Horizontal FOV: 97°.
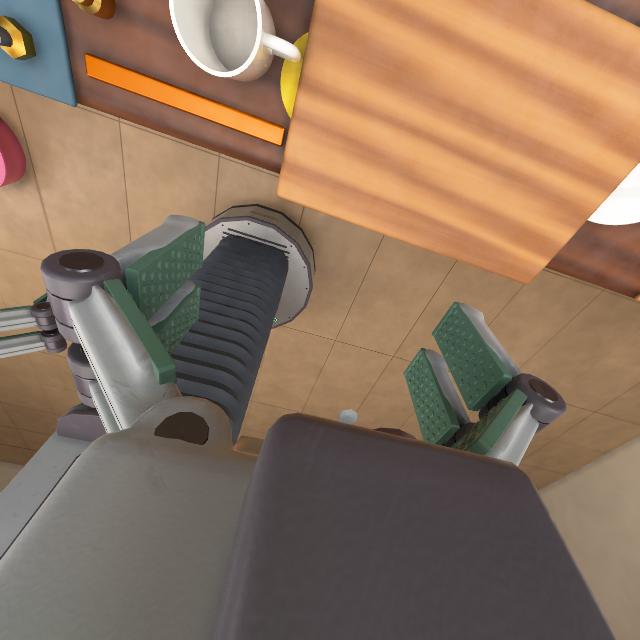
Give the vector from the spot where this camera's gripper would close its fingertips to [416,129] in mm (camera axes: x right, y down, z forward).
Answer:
(127, -247, 238)

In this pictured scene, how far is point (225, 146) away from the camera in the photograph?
1.402ft

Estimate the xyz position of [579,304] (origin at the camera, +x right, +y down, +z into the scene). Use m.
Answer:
(1.477, -0.088, 1.610)

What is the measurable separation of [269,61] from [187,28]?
0.308 feet

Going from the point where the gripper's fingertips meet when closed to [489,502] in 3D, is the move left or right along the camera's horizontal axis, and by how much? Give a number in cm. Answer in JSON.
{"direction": "right", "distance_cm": 1.6}

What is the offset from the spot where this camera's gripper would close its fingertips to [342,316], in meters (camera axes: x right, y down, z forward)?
(0.138, -0.017, 1.609)

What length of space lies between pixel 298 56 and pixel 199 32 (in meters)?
0.120

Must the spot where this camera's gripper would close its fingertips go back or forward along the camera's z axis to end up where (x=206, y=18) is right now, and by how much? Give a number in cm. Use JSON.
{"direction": "forward", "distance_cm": 19.9}

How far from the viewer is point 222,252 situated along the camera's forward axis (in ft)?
3.492

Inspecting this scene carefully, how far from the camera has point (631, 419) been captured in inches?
86.11

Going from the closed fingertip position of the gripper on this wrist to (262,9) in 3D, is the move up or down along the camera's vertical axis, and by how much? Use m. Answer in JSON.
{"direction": "up", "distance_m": 0.304}

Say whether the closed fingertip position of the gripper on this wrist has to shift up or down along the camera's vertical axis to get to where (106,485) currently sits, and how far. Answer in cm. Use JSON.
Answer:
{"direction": "down", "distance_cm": 2.6}

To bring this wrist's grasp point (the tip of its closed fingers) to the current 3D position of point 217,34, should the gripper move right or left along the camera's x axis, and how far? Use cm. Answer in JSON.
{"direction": "left", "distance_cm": 12.7}

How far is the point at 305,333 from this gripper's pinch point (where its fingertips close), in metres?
1.710

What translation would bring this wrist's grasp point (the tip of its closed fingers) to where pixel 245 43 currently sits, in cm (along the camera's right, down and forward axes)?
(-9.3, -34.0, 21.7)

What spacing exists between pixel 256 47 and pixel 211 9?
0.400 ft

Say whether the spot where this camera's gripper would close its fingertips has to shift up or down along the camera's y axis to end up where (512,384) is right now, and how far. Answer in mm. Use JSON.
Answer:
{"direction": "down", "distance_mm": 26}

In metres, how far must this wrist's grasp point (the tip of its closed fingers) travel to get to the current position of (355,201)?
0.352

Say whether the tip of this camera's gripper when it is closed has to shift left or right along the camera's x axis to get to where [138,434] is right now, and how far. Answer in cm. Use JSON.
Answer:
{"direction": "left", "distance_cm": 2.8}

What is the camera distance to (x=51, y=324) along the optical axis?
0.835ft
